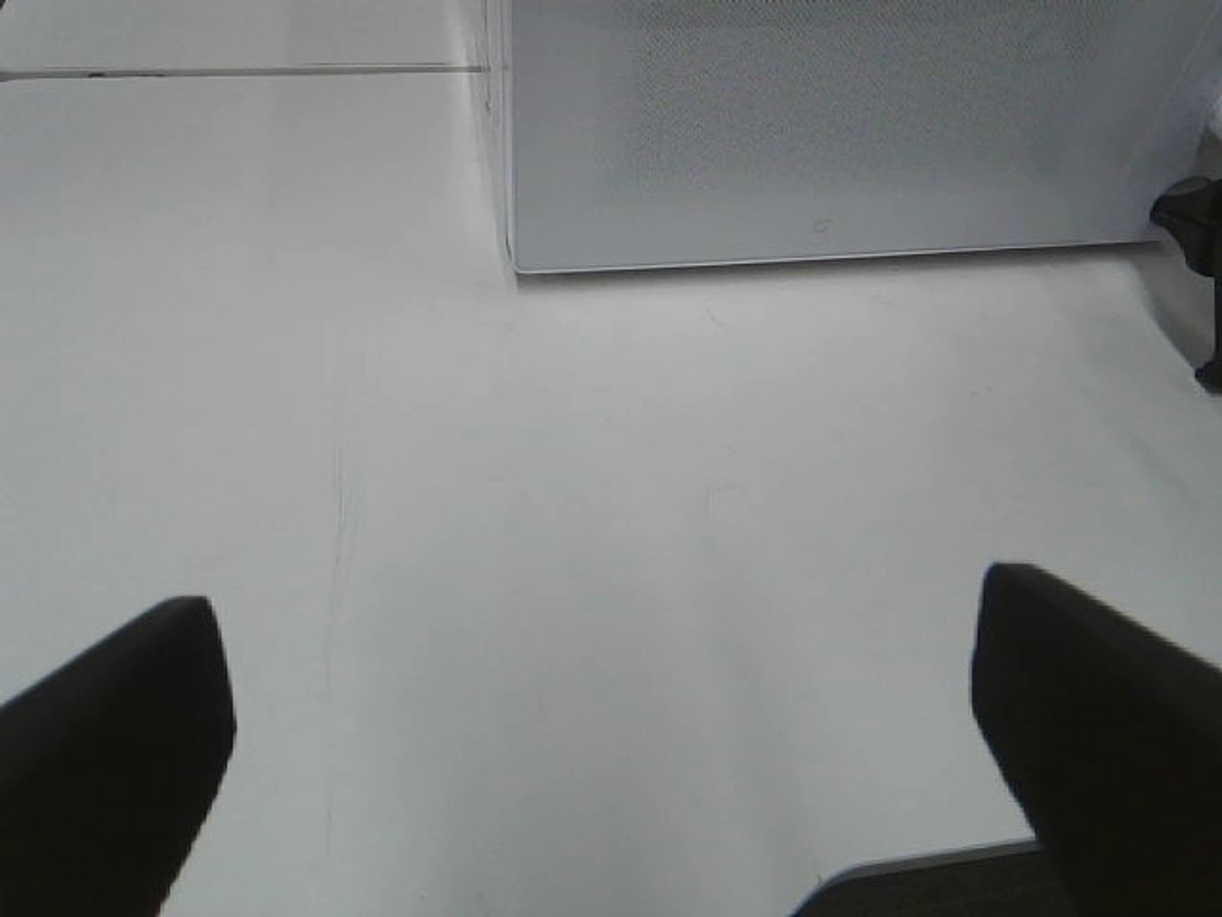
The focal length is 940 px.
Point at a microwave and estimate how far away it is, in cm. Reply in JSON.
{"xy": [821, 134], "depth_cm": 49.0}
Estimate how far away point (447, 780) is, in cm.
35.5
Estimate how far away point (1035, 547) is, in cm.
44.3
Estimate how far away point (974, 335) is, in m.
0.54
